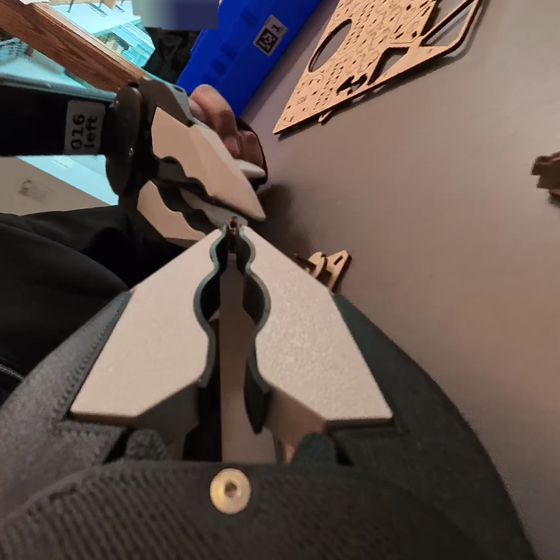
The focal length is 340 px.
1. Tell me the distance from the camera to the surface at (x=3, y=52).
The camera is 392.5 cm from the surface at (x=3, y=52).
2. Tell me the distance from the camera to the surface at (x=58, y=16).
The camera is 141.0 cm from the surface at (x=58, y=16).
3. Tell me the distance from the camera to the surface at (x=325, y=398).
The camera is 7.1 cm from the surface at (x=325, y=398).
4. Tell me the distance from the camera to the surface at (x=204, y=184).
The camera is 16.1 cm from the surface at (x=204, y=184).
5. Tell me the distance from the camera to the surface at (x=529, y=468).
The camera is 9.9 cm from the surface at (x=529, y=468).
6. Tell me the distance from the camera to the surface at (x=44, y=101).
The camera is 18.0 cm from the surface at (x=44, y=101).
7. Checking: how far is the surface at (x=409, y=100) from the surface at (x=58, y=16)?
Just about 204.3 cm.
8. Estimate the real-world distance between the surface at (x=325, y=398) and the surface at (x=204, y=184).
Around 12.4 cm, point to point.
